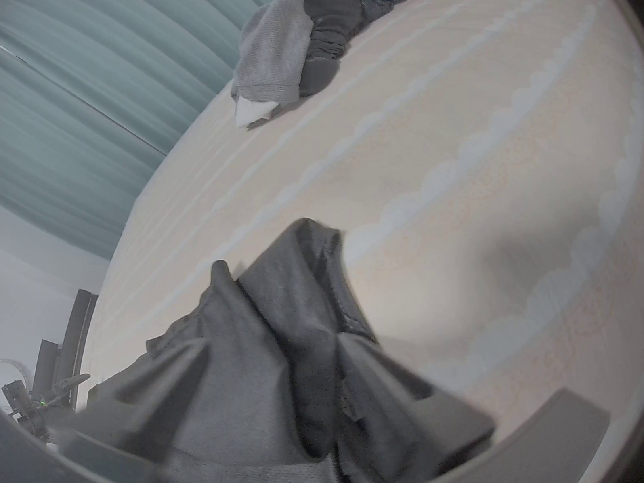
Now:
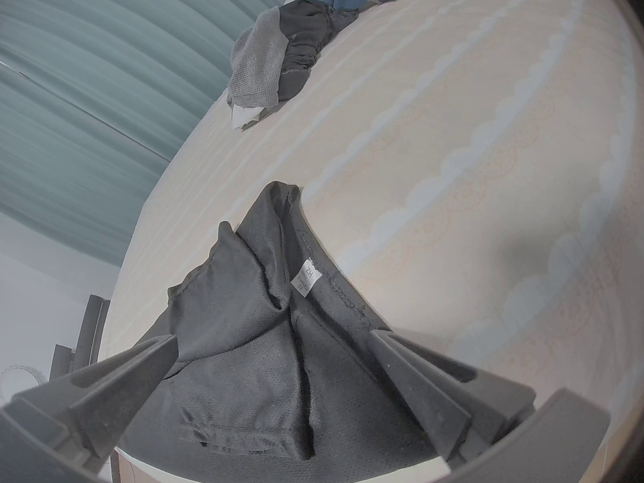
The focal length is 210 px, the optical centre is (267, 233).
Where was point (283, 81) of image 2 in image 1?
[307, 71]
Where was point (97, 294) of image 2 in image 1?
[86, 288]
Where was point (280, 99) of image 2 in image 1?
[301, 94]
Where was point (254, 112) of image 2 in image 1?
[266, 109]
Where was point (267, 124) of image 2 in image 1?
[282, 125]
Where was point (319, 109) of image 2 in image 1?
[362, 112]
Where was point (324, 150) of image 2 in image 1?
[381, 177]
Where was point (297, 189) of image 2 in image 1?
[338, 237]
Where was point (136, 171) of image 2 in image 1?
[131, 163]
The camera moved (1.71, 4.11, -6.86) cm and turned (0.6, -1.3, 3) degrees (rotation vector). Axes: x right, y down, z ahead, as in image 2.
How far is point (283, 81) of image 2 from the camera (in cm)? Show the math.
In image 1: (307, 71)
Lens distortion: too large to triangulate
Depth by eye ≈ 27.5 cm
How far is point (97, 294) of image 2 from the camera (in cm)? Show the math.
In image 1: (86, 288)
Lens distortion: too large to triangulate
Depth by eye ≈ 189.4 cm
